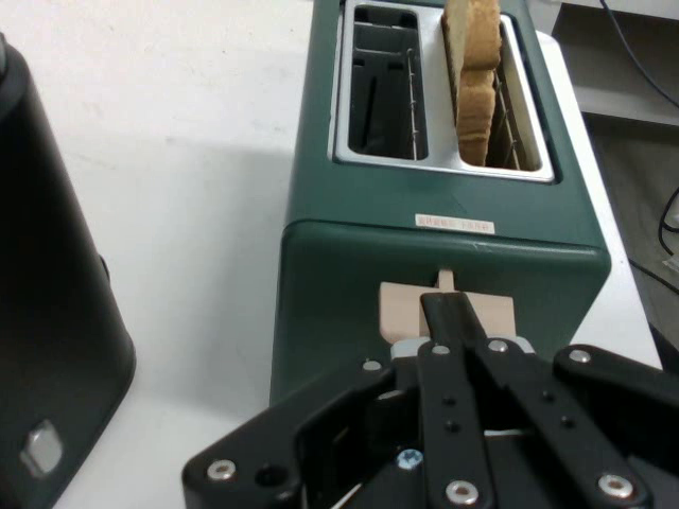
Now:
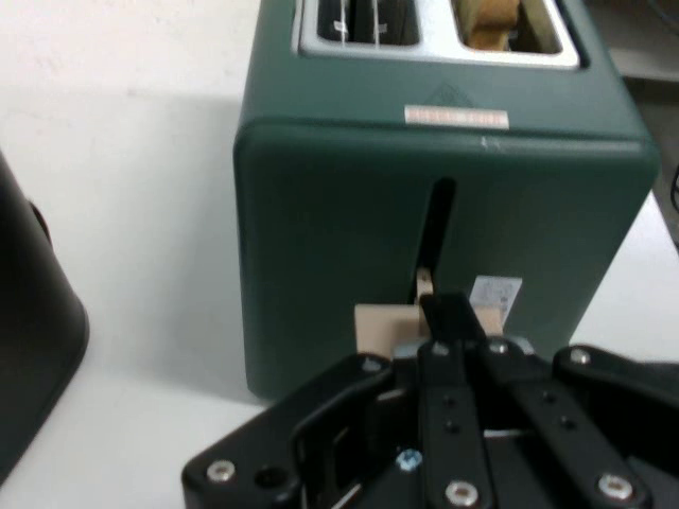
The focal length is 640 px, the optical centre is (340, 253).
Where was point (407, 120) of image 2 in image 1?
[417, 224]
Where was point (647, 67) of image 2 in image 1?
[642, 109]
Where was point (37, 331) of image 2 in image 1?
[100, 364]
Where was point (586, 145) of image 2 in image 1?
[554, 250]
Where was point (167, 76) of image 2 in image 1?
[200, 125]
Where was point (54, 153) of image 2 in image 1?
[101, 195]
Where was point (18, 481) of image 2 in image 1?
[76, 489]
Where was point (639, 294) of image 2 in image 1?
[609, 345]
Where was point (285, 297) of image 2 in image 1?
[311, 349]
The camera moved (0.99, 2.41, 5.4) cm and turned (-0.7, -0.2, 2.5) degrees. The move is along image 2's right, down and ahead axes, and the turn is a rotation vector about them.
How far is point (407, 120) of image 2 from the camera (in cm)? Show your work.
Match in image 1: (417, 224)
Lens distortion: small
With the camera's turn undone = (417, 224) rotated by (0.7, 0.2, -2.5) degrees = (418, 213)
Disparity in y = 213 - 120 = 93 px
Pixels from centre = 213 - 253 = -40 px
Depth = (focal length * move down - pixels from centre * move ahead) / disparity = (640 * 2.41 - (-40) * 5.4) / 93 = (1542.4 - (-216)) / 93 = 1758.4 / 93 = 18.9 cm
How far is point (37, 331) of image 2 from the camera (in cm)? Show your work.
Match in image 1: (100, 364)
Lens distortion: small
With the camera's turn undone = (100, 364) rotated by (0.7, 0.2, -2.5) degrees = (108, 366)
Disparity in x = 108 - 37 = 71 px
Pixels from centre = 108 - 340 = -232 px
Depth = (focal length * move right - pixels from centre * move ahead) / disparity = (640 * 0.99 - (-232) * 5.4) / 71 = (633.6 - (-1252.8)) / 71 = 1886.4 / 71 = 26.6 cm
